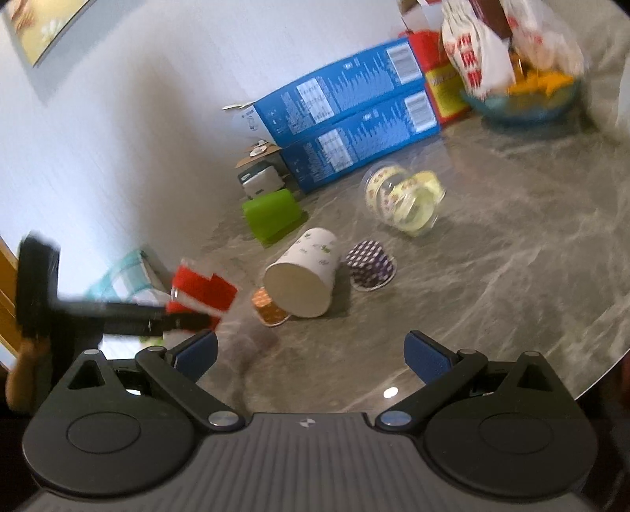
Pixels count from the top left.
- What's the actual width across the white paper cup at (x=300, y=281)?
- ~8.8 cm
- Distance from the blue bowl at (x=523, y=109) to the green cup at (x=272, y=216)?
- ~44.8 cm
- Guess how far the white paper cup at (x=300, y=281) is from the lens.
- ~27.9 cm
